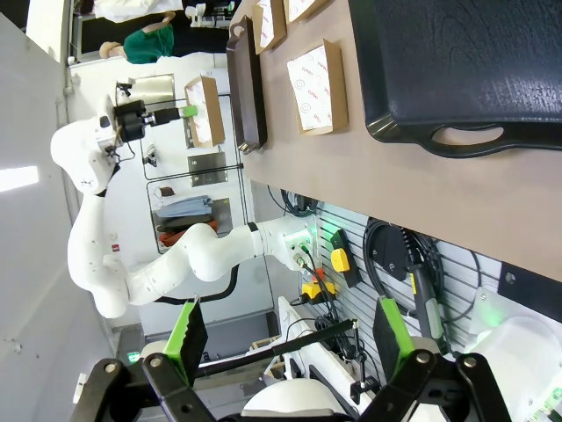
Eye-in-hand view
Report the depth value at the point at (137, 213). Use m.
About 4.118m from the camera.
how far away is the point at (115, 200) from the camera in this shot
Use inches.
It's about 157.7in away.
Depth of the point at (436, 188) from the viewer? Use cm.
It's 31.5cm away.
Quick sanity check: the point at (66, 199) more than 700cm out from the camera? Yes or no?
No.
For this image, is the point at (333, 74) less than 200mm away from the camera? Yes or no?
No.
